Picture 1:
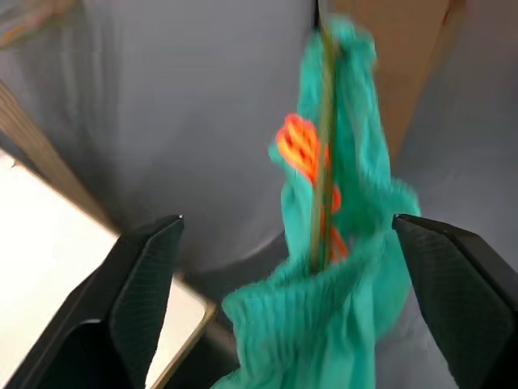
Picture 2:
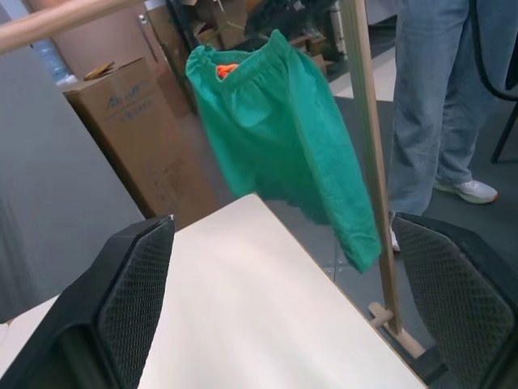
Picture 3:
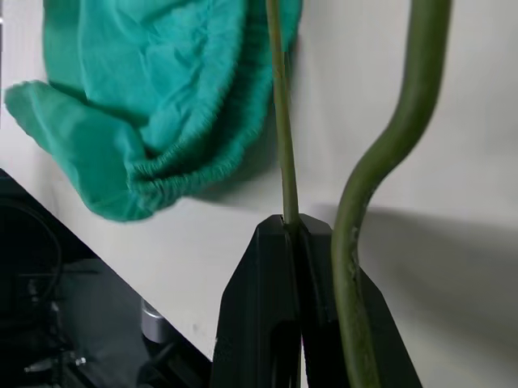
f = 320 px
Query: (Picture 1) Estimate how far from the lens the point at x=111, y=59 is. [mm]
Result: 551 millimeters
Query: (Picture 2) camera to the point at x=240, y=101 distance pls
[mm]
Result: 463 millimeters
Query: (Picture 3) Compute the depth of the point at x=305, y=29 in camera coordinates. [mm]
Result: 117 millimeters
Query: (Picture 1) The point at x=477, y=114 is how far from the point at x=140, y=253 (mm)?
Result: 1059 millimeters
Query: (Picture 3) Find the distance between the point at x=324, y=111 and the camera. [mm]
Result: 113 millimeters
